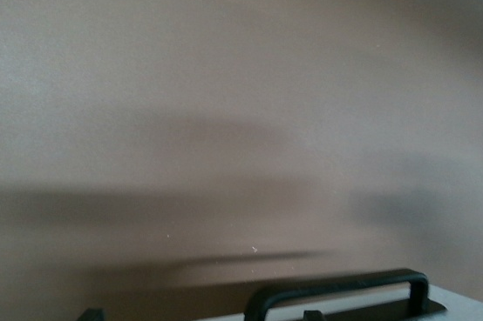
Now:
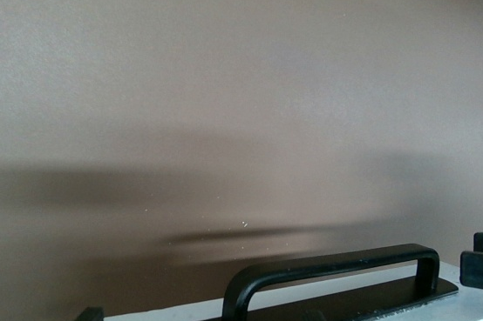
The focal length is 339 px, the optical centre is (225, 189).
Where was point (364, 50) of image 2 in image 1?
[365, 90]
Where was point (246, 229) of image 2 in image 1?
[255, 253]
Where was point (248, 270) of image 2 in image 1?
[264, 289]
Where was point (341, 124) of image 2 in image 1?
[344, 157]
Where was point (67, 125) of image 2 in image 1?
[100, 158]
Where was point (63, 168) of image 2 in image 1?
[94, 195]
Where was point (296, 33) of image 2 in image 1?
[303, 76]
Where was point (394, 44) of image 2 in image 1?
[392, 85]
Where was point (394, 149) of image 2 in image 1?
[393, 179]
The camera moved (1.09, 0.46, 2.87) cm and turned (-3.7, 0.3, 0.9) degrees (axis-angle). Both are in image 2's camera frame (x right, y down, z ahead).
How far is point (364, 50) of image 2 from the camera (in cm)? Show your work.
In image 1: (365, 90)
Lens distortion: small
Corrected for the turn = (365, 90) rotated by (3.7, -0.3, -0.9) degrees = (364, 64)
Parallax in y = 64 − 50 = 14 px
Pixels from centre = 64 − 189 = -125 px
Depth = (focal length × move down − pixels from centre × move ahead) ÷ parallax = (339 × 0.46 − (-125) × 2.87) ÷ 14 = (155.94 − (-358.75)) ÷ 14 = 514.69 ÷ 14 = 36.8 cm
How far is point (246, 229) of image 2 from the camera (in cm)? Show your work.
In image 1: (255, 253)
Lens distortion: small
Corrected for the turn = (255, 253) rotated by (3.7, -0.3, -0.9) degrees = (254, 230)
Parallax in x = 254 − 246 = 8 px, too small to triangulate
Estimated depth ≈ 34.0 cm
